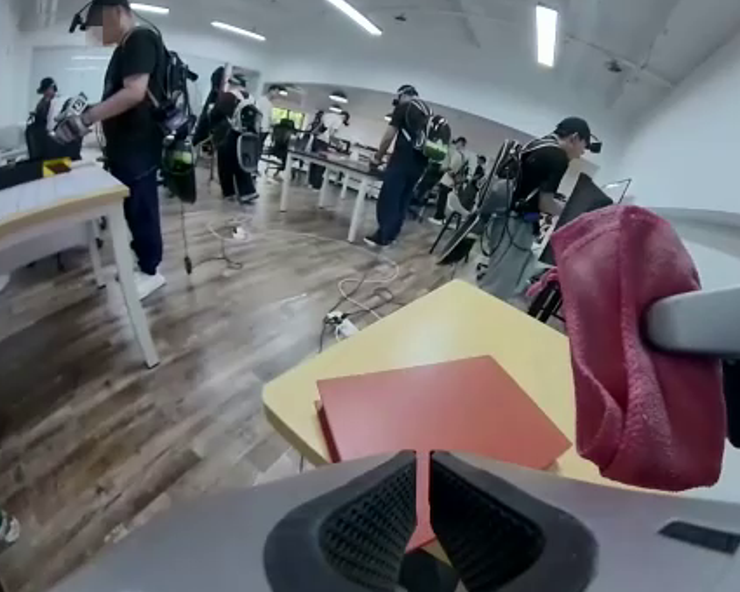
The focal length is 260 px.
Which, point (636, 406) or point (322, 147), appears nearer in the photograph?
point (636, 406)

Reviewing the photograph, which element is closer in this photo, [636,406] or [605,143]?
[636,406]

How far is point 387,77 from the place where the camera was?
4257mm

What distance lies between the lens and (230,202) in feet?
9.92

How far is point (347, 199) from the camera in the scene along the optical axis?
4.55 metres

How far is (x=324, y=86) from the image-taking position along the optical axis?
488.0 centimetres

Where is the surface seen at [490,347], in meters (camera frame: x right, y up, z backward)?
(0.223, -0.095, -0.450)

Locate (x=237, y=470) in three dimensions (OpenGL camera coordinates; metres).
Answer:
(-0.479, -0.584, -0.773)

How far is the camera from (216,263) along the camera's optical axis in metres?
1.84

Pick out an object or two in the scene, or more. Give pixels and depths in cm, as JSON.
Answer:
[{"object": "cloth", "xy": [645, 338], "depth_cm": 7.9}, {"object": "book", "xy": [444, 404], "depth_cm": 25.7}]

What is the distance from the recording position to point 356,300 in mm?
1875

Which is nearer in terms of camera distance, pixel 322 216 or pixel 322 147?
pixel 322 216

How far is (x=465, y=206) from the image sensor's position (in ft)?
9.87

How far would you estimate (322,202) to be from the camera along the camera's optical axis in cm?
374.9

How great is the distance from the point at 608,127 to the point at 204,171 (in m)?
6.54

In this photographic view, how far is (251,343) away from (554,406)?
4.301 ft

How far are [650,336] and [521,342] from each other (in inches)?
18.53

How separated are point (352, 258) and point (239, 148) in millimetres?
1973
